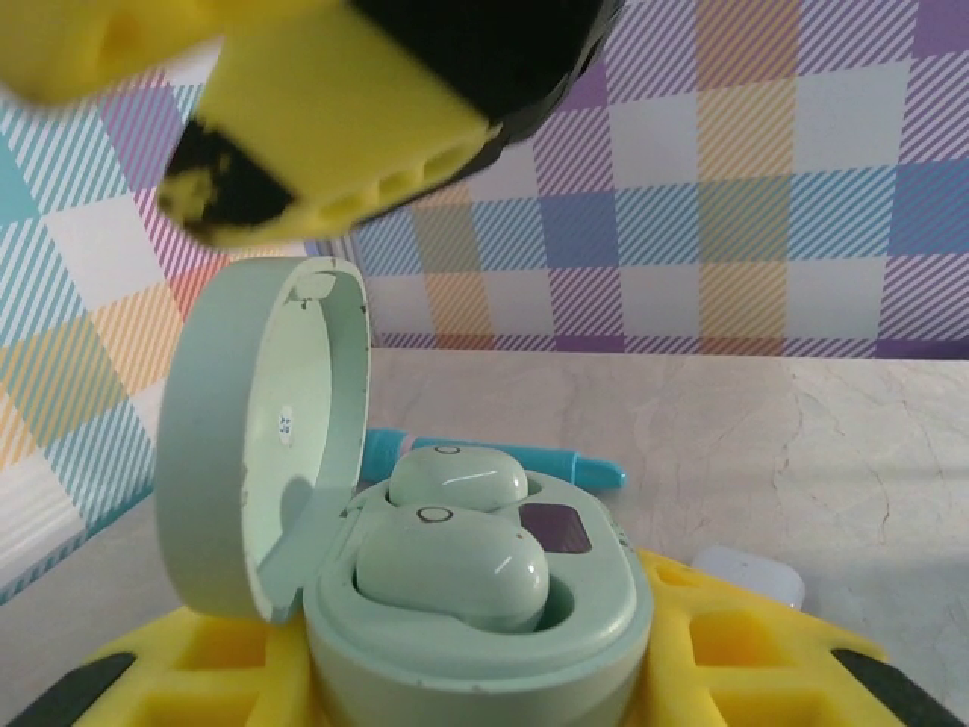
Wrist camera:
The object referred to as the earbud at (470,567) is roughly 2.1 cm long.
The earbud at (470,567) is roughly 1.1 cm across.
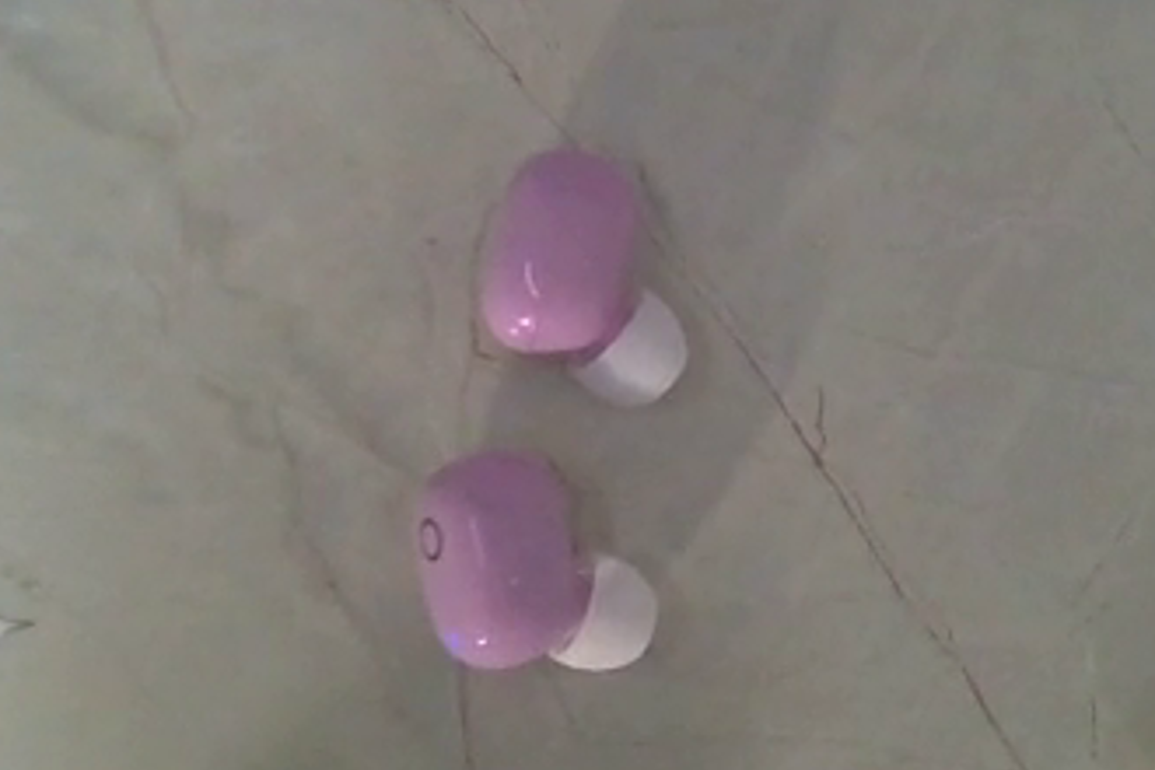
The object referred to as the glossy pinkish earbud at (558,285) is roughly 2.6 cm long.
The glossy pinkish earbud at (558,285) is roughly 1.6 cm across.
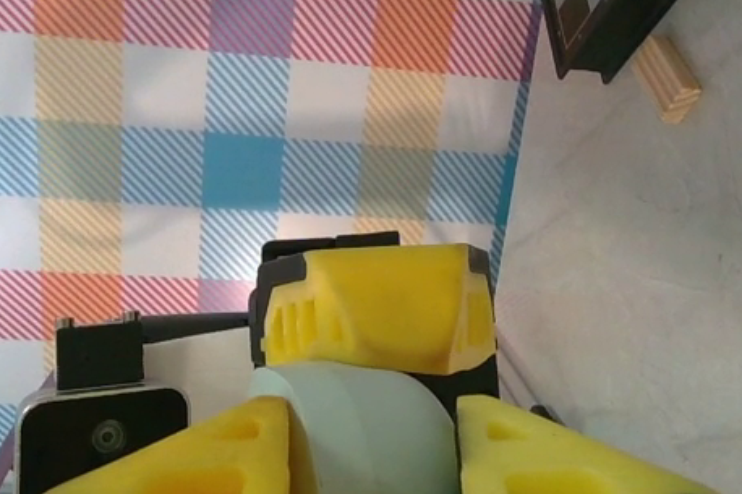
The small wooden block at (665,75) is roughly 2.9 cm across.
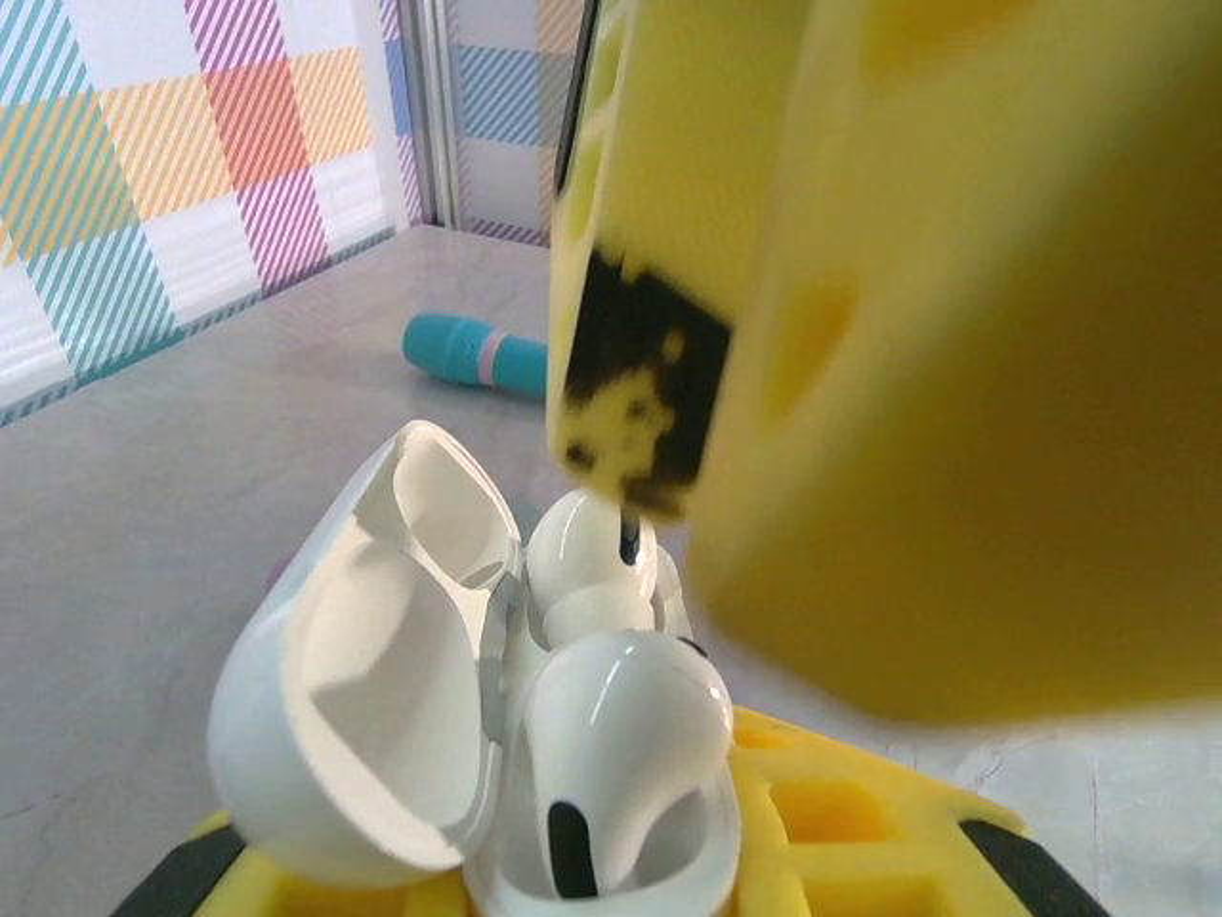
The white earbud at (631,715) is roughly 1.5 cm across.
